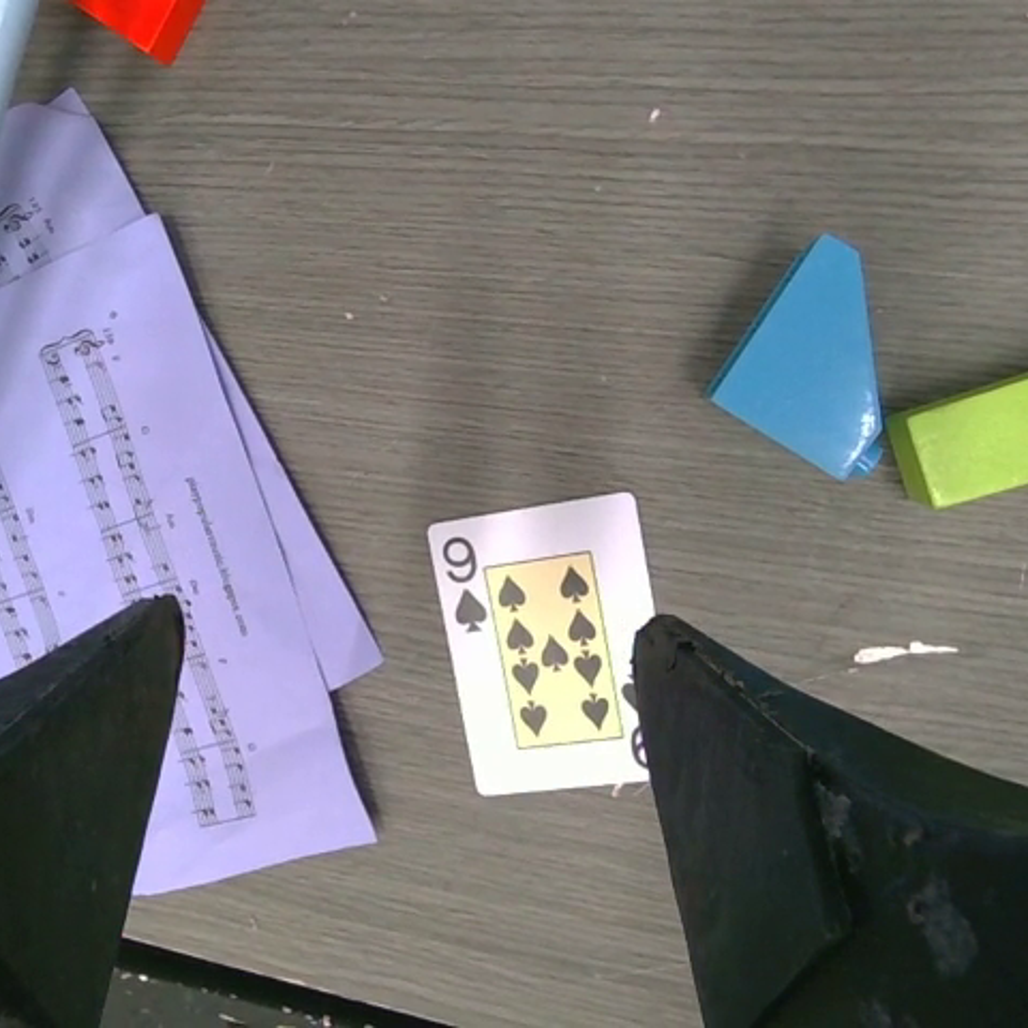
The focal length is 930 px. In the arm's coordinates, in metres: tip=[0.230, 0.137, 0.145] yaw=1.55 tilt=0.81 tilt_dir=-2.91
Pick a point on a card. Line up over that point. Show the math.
Card: at (538, 566)
Where the gripper would land: (522, 527)
Offset right in the image ~ 0.005 m
Offset up in the image ~ -0.011 m
Image right, in the arm's axes = (cos(yaw), sin(yaw)) = (cos(1.55), sin(1.55)) = (0.021, 1.000)
Image up, in the arm's axes = (-sin(yaw), cos(yaw)) = (-1.000, 0.021)
Move = offset right * image right + offset up * image up = 0.005 * (0.021, 1.000) + (-0.011) * (-1.000, 0.021) = (0.011, 0.005) m
Target = tip + move = (0.230, 0.137) + (0.011, 0.005) = (0.241, 0.142) m
Distance to move = sqrt(0.011**2 + 0.005**2) = 0.012 m
Already lined up (within 0.02 m)? 0.012 < 0.02, so yes
